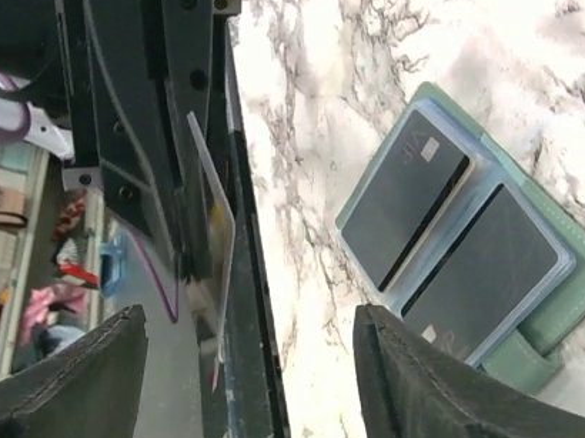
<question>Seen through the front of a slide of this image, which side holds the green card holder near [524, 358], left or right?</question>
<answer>right</answer>
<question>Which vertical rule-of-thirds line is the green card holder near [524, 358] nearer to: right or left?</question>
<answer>right</answer>
